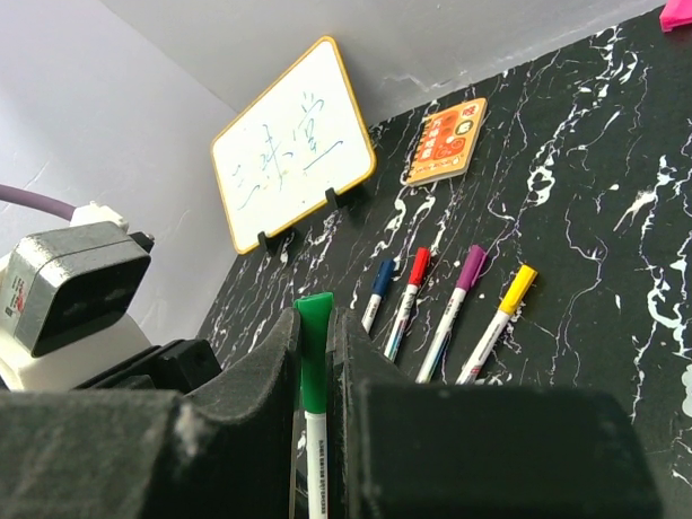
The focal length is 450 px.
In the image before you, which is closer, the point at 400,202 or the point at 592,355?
the point at 592,355

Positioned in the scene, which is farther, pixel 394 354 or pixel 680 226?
pixel 394 354

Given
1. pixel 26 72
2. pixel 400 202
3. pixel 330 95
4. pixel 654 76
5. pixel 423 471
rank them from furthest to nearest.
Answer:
1. pixel 26 72
2. pixel 330 95
3. pixel 400 202
4. pixel 654 76
5. pixel 423 471

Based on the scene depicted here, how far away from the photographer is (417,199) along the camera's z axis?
0.498 m

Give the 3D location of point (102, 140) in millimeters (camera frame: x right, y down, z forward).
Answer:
(-390, -190, 705)

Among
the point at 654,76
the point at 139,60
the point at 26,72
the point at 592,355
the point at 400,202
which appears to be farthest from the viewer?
the point at 139,60

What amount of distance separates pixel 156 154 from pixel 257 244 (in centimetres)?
25.3

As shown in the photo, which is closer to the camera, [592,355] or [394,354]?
[592,355]

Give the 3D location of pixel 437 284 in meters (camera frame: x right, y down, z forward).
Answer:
(0.083, 0.023, 0.406)

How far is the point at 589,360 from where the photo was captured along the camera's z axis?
275 millimetres

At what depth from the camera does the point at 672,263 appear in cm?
27.0

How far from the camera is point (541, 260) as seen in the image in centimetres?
34.0

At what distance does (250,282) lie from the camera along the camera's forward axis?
0.706m

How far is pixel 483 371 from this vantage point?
324 mm

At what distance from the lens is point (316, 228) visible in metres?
0.636

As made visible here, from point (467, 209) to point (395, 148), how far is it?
0.198m

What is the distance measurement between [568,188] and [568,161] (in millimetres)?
29

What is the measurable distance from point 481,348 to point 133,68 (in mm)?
723

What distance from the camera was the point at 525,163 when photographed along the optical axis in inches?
16.02

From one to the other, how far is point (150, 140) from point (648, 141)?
2.318ft

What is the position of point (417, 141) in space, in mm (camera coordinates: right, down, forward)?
(90, -149, 563)

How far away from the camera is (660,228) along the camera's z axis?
286mm

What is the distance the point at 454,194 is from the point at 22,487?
45.4 centimetres
